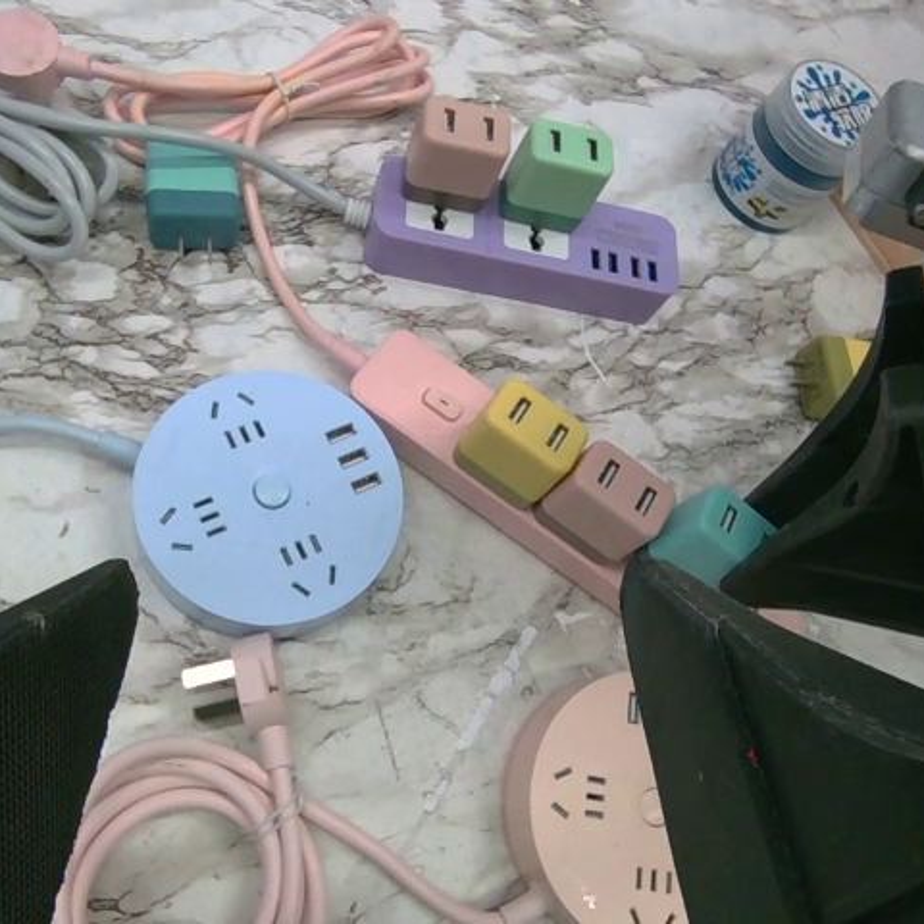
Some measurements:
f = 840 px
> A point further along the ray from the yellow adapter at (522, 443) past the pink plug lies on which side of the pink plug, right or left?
Left
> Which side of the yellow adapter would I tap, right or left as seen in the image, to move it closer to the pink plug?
Right
